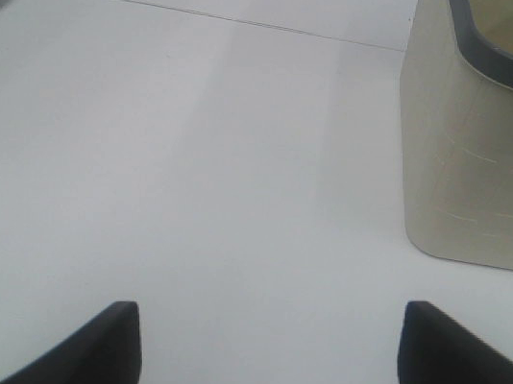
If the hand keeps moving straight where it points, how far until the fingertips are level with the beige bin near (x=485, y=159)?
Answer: 22.6 cm
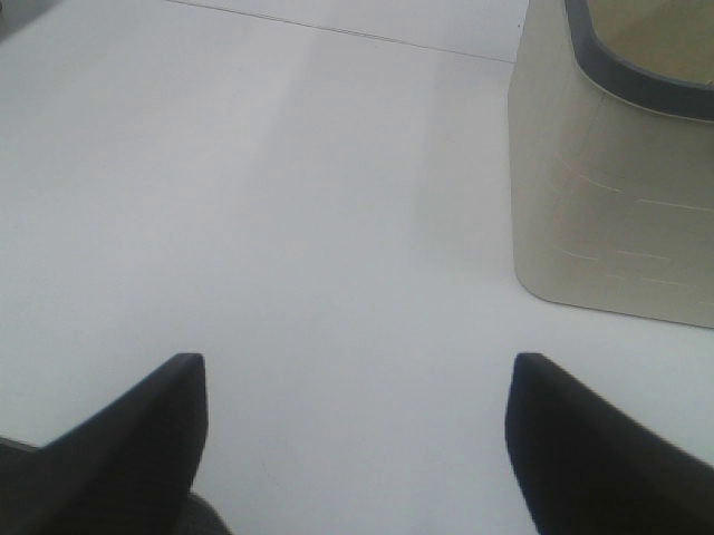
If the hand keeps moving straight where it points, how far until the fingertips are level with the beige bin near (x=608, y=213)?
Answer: 23.3 cm
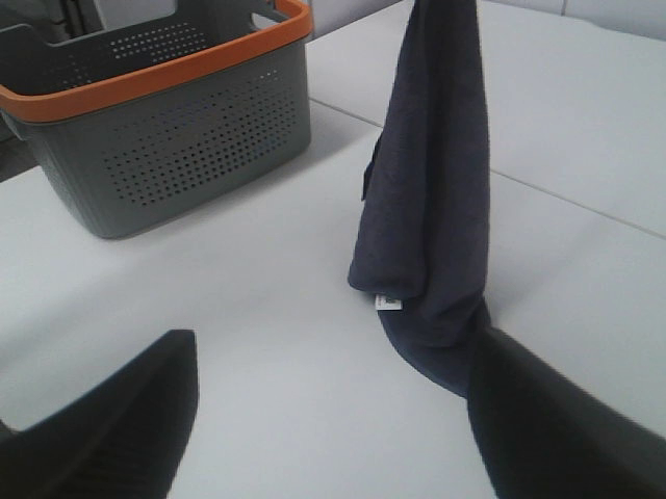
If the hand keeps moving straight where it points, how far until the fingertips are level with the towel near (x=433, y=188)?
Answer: 25.2 cm
